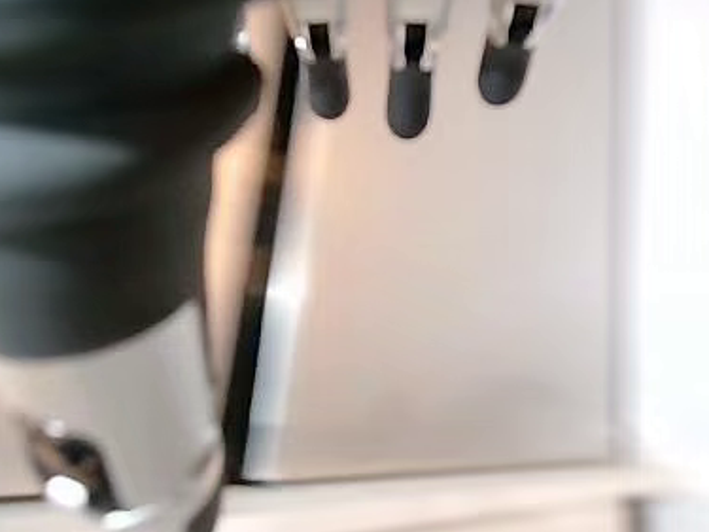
When you look at this picture and think about how far things are from the camera, which would you say is nearer, point (649,63) or point (25,260)?
a) point (649,63)
b) point (25,260)
b) point (25,260)

Determine whether point (67,366) or point (700,311) is closer to the camera.
a) point (700,311)
b) point (67,366)
b) point (67,366)

please estimate depth for point (691,356)
a) 76 cm
b) 47 cm
a) 76 cm

Find out if point (630,294) is farther than 40 cm from the camera
a) Yes
b) No
a) Yes

Along the viewing direction, how far away is point (121,500)?
a) 13 cm
b) 19 cm
a) 13 cm

I'm wondering how far point (67,366) is from point (691,356).
a) 45 cm
b) 83 cm
b) 83 cm

